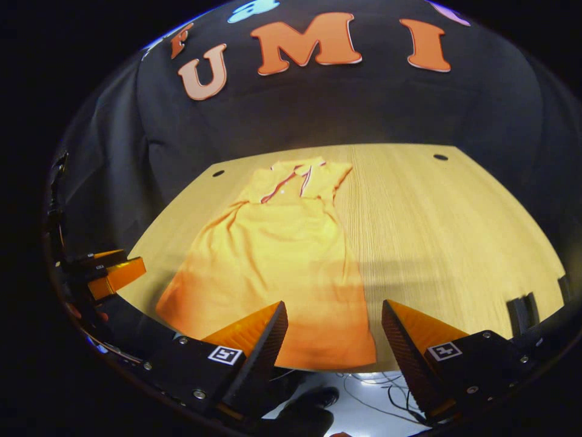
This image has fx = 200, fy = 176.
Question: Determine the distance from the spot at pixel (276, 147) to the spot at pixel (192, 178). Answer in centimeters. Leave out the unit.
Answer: 46

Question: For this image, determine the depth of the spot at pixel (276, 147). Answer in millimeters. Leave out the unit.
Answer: 770

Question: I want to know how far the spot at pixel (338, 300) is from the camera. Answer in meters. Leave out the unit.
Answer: 0.21

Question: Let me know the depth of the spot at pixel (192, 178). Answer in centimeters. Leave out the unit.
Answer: 87

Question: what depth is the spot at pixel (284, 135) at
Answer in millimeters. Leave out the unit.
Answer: 715

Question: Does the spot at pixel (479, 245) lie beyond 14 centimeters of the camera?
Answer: yes

